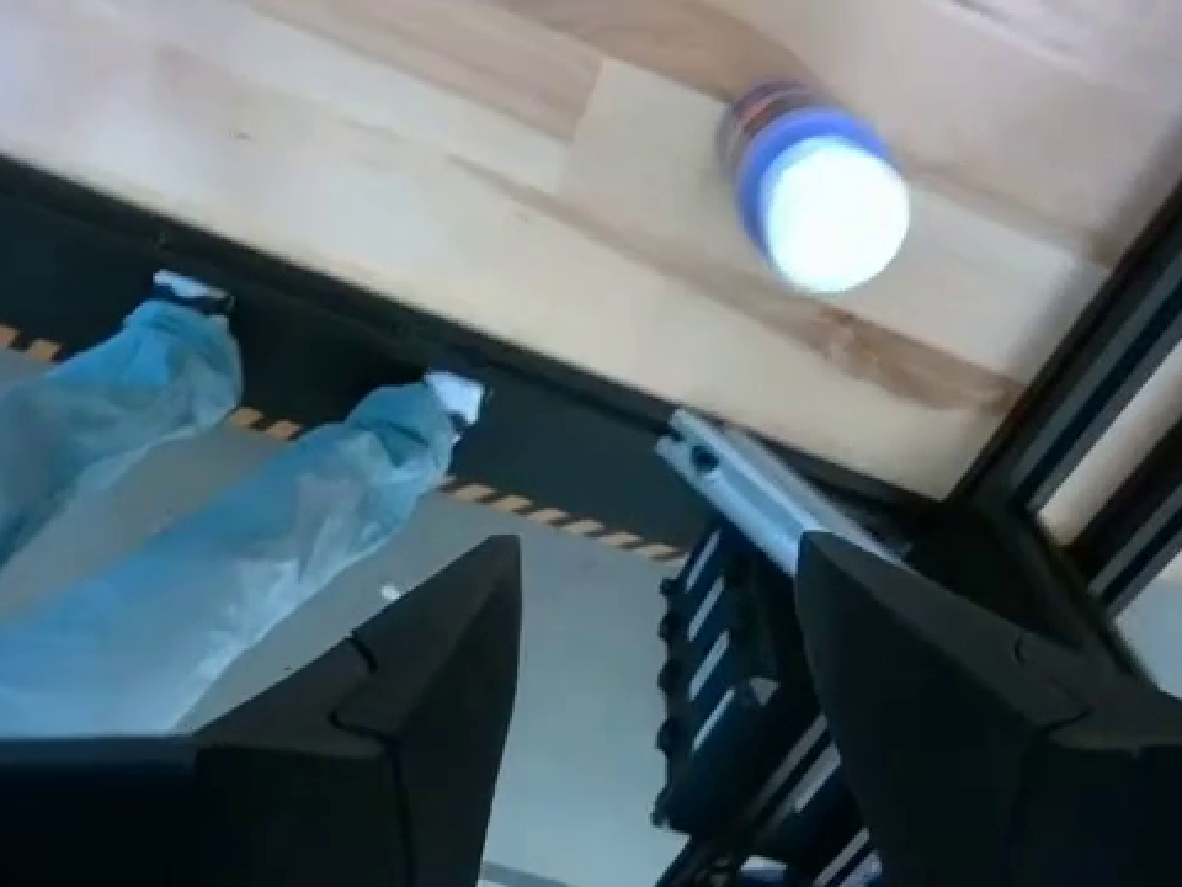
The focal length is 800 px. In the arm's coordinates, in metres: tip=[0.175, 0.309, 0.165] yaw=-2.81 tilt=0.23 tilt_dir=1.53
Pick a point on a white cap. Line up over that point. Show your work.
White cap: at (838, 200)
Spot straight below the gripper: (681, 210)
Gap right in the picture ≈ 0.026 m
Gap up in the picture ≈ 0.033 m
Picture right, in the arm's axes = (cos(yaw), sin(yaw)) = (cos(-2.81), sin(-2.81)) = (-0.946, -0.326)
Picture up, in the arm's axes = (-sin(yaw), cos(yaw)) = (0.326, -0.946)
Move = gap right * picture right + gap up * picture up = 0.026 * (-0.946, -0.326) + 0.033 * (0.326, -0.946) = (-0.014, -0.040) m
New position = tip + move = (0.175, 0.309) + (-0.014, -0.040) = (0.161, 0.269) m
Length of the move = sqrt((-0.014)^2 + (-0.040)^2) = 0.042 m
Lined up before moving (within 0.02 m)? 0.042 >= 0.02, so no
